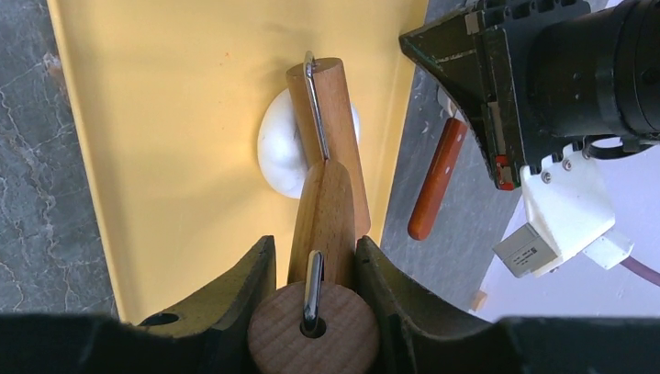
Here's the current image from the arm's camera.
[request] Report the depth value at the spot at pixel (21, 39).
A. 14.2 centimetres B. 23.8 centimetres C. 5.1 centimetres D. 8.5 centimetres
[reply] A.
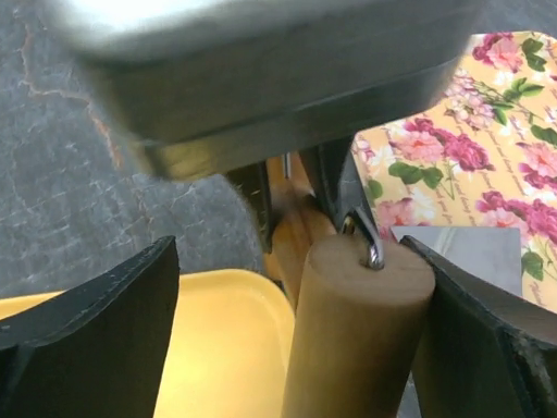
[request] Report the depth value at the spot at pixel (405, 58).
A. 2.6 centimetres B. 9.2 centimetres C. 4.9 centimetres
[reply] C.
